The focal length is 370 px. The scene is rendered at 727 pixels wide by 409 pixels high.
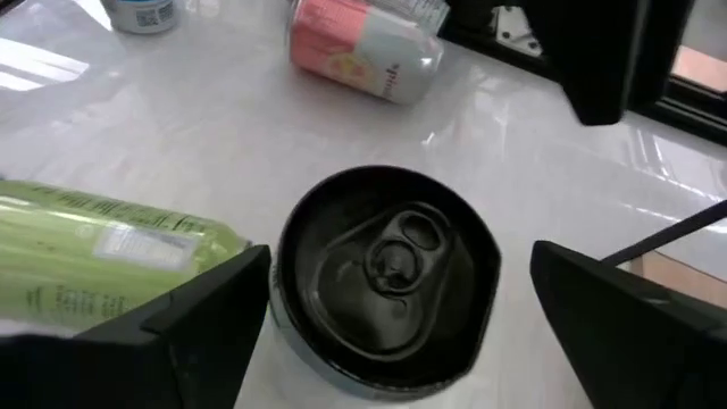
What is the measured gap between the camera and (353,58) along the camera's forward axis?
287mm

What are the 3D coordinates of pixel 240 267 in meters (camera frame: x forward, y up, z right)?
(0.087, -0.015, -0.029)

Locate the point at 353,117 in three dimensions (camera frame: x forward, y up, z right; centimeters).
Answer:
(32.1, 7.6, -0.7)

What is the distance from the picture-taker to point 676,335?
64 millimetres

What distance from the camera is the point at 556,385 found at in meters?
0.243

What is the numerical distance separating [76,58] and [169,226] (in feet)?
0.712

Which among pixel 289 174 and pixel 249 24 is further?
pixel 249 24

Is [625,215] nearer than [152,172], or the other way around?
[152,172]

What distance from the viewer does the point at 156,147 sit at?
0.872ft

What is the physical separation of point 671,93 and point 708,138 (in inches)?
2.55

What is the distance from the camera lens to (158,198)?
9.74 inches

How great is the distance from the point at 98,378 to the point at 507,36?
1.478 feet

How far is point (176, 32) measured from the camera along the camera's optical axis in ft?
1.068

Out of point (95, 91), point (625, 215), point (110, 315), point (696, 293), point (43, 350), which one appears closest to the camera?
point (43, 350)

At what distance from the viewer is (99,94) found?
0.909 feet

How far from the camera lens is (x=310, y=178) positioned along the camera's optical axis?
11.07 inches

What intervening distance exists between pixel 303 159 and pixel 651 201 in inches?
13.13
